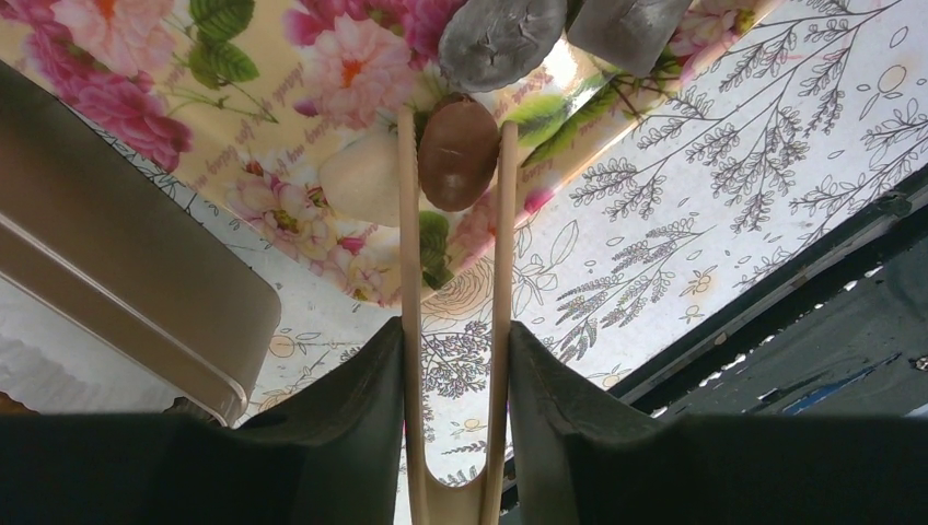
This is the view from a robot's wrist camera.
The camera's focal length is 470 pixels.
- If the gripper moves 5.8cm forward, will its fingertips overshoot the chocolate located at 459,147?
= Yes.
- Moving the flowered tray located at 240,86 horizontally to reach the chocolate located at 459,147: right or left?
= right
